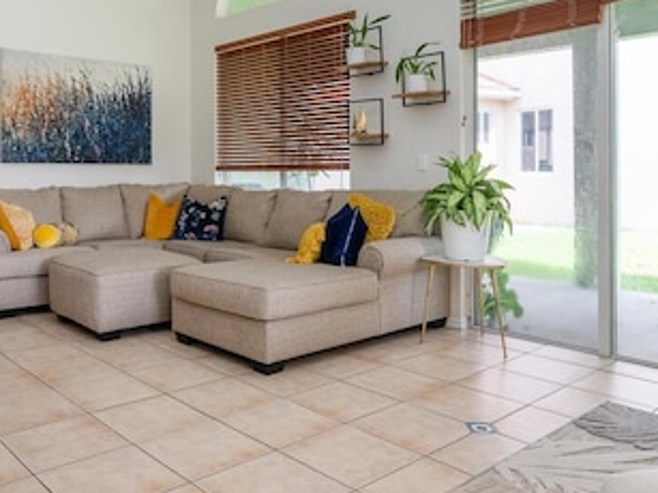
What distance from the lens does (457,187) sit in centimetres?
399

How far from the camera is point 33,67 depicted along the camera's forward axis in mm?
5274

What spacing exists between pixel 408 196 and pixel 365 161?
2.21ft

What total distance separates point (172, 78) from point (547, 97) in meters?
3.77

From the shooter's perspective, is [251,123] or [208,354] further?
[251,123]

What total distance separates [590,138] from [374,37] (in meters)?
1.72

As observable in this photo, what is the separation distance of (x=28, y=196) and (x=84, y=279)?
5.03 feet

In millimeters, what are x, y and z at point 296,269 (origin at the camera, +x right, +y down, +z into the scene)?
(-205, 125, 3845)

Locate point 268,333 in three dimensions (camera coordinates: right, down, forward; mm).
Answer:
(-329, 447, 3418)

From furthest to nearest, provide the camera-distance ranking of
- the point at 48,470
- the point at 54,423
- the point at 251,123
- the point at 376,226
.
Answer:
1. the point at 251,123
2. the point at 376,226
3. the point at 54,423
4. the point at 48,470

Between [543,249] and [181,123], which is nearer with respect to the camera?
[543,249]

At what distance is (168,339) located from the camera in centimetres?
412

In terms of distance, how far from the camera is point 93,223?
5.38 meters

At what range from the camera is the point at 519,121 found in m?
4.26

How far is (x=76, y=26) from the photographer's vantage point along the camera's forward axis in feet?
18.2

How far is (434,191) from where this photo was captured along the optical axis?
161 inches

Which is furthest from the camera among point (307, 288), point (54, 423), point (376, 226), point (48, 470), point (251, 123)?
point (251, 123)

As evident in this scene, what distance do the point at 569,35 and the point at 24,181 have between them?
4.39 meters

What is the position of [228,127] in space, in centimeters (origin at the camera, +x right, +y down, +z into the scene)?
(-99, -116, 613)

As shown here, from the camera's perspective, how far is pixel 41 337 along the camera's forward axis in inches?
160

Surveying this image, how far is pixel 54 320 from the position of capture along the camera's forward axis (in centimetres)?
454

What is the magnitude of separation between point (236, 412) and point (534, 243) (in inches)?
90.9
